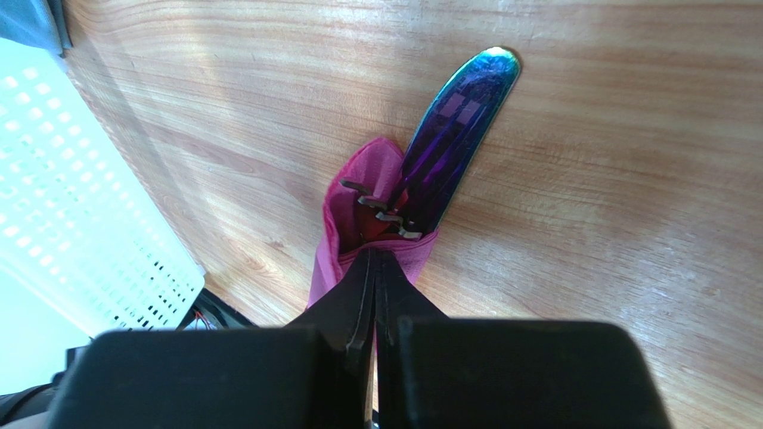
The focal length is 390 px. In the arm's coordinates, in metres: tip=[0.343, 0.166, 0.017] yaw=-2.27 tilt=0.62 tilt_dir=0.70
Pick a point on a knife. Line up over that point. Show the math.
Knife: at (461, 112)
Going straight down, the gripper lands at: (388, 242)
Error right in the picture ≈ 0.024 m
Error up in the picture ≈ 0.068 m
Picture right, in the arm's axes = (cos(yaw), sin(yaw)) = (cos(-2.27), sin(-2.27)) = (-0.644, -0.765)
Picture up, in the arm's axes = (-sin(yaw), cos(yaw)) = (0.765, -0.644)
Move = error right × picture right + error up × picture up = 0.024 × (-0.644, -0.765) + 0.068 × (0.765, -0.644) = (0.037, -0.062) m
Goal = tip + move = (0.343, 0.166) + (0.037, -0.062) = (0.380, 0.104) m
Distance to move = √(0.037² + (-0.062)²) = 0.072 m
Lined up to begin with (within 0.02 m)? 0.072 ≥ 0.02, so no
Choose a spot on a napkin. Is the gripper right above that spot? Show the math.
Napkin: at (336, 228)
Going straight down, the gripper lands at: (388, 242)
Error right in the picture ≈ -0.013 m
Error up in the picture ≈ 0.015 m
Picture right, in the arm's axes = (cos(yaw), sin(yaw)) = (cos(-2.27), sin(-2.27)) = (-0.644, -0.765)
Picture up, in the arm's axes = (-sin(yaw), cos(yaw)) = (0.765, -0.644)
Move = error right × picture right + error up × picture up = -0.013 × (-0.644, -0.765) + 0.015 × (0.765, -0.644) = (0.020, 0.000) m
Goal = tip + move = (0.343, 0.166) + (0.020, 0.000) = (0.363, 0.166) m
Distance to move = √(0.020² + 0.000²) = 0.02000 m
Lined up (within 0.02 m)? 0.02000 ≥ 0.02, so no
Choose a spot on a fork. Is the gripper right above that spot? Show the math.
Fork: at (388, 218)
Going straight down, the gripper lands at: (388, 242)
Error right in the picture ≈ 0.006 m
Error up in the picture ≈ 0.024 m
Picture right, in the arm's axes = (cos(yaw), sin(yaw)) = (cos(-2.27), sin(-2.27)) = (-0.644, -0.765)
Picture up, in the arm's axes = (-sin(yaw), cos(yaw)) = (0.765, -0.644)
Move = error right × picture right + error up × picture up = 0.006 × (-0.644, -0.765) + 0.024 × (0.765, -0.644) = (0.014, -0.020) m
Goal = tip + move = (0.343, 0.166) + (0.014, -0.020) = (0.357, 0.146) m
Distance to move = √(0.014² + (-0.020)²) = 0.024 m
Lined up (within 0.02 m)? 0.024 ≥ 0.02, so no
